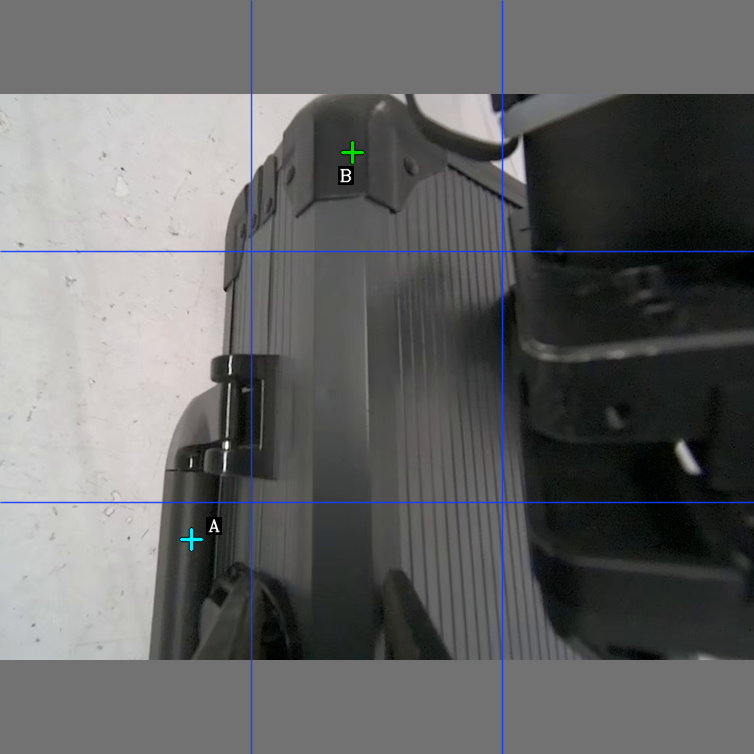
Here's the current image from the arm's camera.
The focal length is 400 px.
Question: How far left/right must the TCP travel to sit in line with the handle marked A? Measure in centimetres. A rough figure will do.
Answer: left by 5

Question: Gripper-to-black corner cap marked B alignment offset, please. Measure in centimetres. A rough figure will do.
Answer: right by 0; up by 9

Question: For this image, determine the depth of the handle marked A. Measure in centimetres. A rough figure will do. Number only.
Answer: 14

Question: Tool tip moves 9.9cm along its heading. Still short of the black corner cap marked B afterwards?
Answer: No

